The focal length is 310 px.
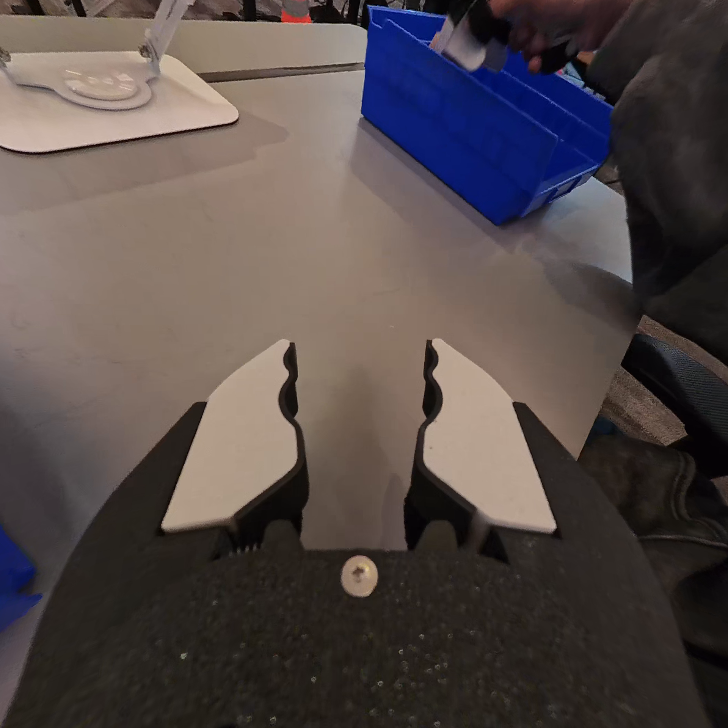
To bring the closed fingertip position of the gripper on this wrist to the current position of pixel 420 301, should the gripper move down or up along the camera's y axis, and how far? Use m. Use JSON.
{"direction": "up", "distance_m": 0.048}

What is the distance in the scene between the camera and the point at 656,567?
0.770 feet

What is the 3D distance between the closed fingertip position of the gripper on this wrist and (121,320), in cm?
17.4

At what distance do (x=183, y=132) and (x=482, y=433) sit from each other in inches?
16.64

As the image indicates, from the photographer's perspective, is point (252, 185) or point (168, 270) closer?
point (168, 270)

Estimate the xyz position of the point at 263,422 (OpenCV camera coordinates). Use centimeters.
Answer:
(-2.7, 1.6, 8.3)

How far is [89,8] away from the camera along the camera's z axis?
1466 millimetres

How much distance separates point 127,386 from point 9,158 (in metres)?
0.244

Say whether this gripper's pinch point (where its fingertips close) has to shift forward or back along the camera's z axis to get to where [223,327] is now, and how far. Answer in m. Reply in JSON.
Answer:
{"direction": "forward", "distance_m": 0.077}

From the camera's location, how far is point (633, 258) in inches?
12.91

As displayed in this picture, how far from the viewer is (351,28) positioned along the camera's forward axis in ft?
2.060

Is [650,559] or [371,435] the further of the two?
[650,559]

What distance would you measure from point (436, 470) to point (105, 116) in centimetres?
44.3

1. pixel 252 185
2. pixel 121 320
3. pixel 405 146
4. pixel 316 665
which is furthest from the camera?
pixel 405 146

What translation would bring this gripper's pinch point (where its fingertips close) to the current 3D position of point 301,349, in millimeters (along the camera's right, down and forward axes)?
(-45, -2, 83)

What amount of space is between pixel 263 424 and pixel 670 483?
0.422 meters

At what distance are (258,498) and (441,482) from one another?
0.040 metres

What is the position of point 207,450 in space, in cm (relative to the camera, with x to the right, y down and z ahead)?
(-3.8, 2.1, 7.5)

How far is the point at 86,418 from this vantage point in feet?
0.563

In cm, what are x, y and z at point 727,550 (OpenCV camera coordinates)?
(30.4, 15.6, 25.6)

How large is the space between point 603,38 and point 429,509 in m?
0.442

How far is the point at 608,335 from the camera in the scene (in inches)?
12.66

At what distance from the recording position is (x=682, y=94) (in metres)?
0.233

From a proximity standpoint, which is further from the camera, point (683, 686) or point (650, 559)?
point (650, 559)

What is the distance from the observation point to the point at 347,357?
232 mm

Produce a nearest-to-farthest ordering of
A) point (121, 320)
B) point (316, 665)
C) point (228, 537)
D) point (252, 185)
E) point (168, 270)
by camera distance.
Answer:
1. point (316, 665)
2. point (228, 537)
3. point (121, 320)
4. point (168, 270)
5. point (252, 185)

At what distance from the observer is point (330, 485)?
7.26 inches
